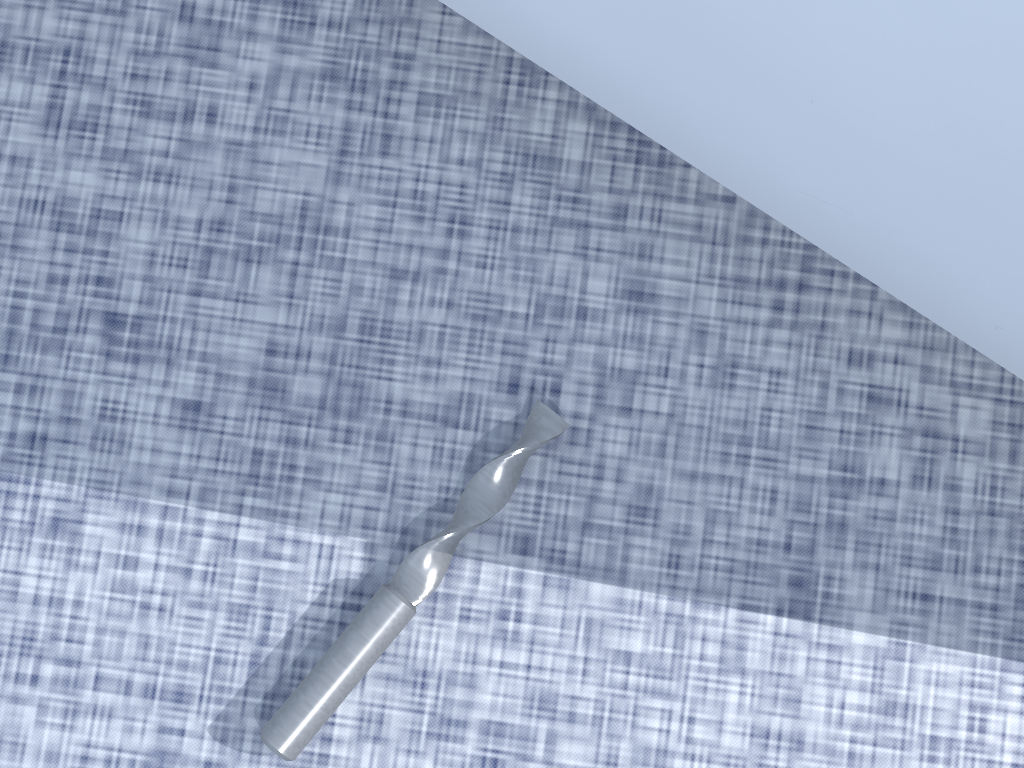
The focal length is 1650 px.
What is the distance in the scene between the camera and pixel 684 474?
1.147 ft

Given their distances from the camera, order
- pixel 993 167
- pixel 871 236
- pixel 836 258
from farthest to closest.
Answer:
pixel 836 258
pixel 871 236
pixel 993 167

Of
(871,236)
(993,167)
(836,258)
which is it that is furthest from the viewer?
(836,258)

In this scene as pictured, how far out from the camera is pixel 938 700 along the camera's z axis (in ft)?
1.123

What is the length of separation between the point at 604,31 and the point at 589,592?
4.52 inches

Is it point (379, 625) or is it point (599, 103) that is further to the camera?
point (599, 103)

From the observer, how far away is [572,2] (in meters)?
0.318

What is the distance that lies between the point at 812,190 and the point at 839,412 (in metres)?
0.051

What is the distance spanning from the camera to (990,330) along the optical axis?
1.109ft

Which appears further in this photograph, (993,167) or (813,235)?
(813,235)

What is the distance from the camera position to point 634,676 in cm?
34.3

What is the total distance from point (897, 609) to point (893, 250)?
7.5cm

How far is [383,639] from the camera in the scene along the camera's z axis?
0.336 meters

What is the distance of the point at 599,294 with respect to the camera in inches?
13.99

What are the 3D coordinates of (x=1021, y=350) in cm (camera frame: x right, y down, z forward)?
(10.4, -0.7, 33.7)

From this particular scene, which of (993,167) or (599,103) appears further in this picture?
(599,103)

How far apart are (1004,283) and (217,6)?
179 mm

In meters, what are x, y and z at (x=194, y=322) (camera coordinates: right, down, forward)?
(-0.068, -0.013, 0.354)

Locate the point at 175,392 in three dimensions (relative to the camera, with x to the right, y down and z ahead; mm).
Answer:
(-72, 2, 352)

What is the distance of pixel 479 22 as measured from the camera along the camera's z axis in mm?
362

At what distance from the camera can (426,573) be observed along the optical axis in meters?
0.340

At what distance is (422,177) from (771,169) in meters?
0.077
